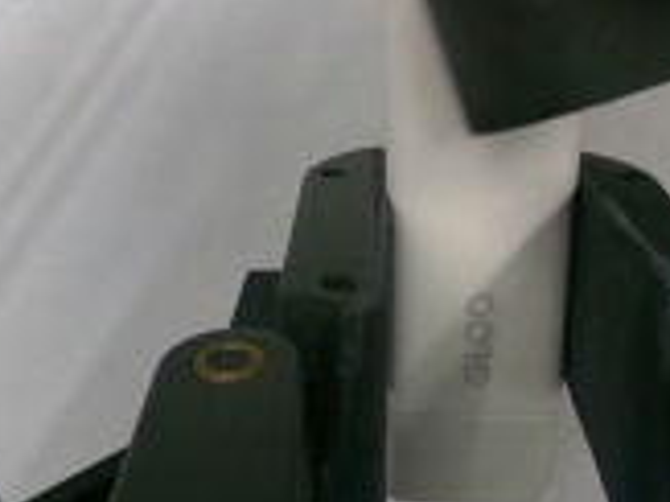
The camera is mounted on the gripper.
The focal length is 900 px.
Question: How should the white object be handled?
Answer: Grip its sides firmly without squeezing too hard.

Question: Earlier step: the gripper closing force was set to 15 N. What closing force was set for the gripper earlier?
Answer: 15 N

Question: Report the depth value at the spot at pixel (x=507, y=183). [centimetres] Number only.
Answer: 8.9

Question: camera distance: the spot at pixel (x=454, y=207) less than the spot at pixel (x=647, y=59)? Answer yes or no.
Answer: no

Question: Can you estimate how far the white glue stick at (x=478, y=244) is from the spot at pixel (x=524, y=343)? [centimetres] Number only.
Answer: 1.2

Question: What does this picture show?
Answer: A dark gripper holds a white object with grey lettering between its jaws, in front of a plain pale background.

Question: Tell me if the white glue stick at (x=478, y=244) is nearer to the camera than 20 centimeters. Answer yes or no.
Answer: yes

